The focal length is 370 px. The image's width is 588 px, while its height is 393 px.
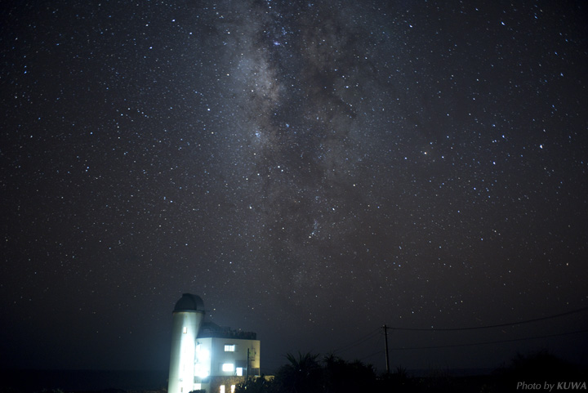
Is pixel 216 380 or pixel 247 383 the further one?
pixel 216 380

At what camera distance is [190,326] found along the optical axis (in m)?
44.6

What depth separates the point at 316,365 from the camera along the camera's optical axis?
2397cm

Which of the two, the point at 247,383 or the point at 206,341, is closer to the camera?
the point at 247,383

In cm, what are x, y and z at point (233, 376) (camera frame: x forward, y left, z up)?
(3941, 647, -1912)

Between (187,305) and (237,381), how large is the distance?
38.6 ft

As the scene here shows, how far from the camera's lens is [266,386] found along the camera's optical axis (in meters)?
24.6

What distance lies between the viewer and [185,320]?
4491 cm

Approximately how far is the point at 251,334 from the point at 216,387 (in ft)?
27.8

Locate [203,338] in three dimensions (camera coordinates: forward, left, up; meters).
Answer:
(43.25, 10.54, -16.59)

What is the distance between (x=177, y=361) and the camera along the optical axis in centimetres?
4294

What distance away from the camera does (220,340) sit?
1687 inches

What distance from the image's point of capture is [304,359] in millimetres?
23844

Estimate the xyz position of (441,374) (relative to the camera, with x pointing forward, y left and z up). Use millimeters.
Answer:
(26094, -10385, -12543)

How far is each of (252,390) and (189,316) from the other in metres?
22.8

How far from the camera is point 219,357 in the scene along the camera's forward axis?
1654 inches

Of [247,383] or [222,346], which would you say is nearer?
[247,383]

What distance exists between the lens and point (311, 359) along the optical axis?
2402 cm

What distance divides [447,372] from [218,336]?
26.3 m

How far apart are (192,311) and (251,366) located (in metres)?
9.72

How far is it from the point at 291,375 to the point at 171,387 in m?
26.1
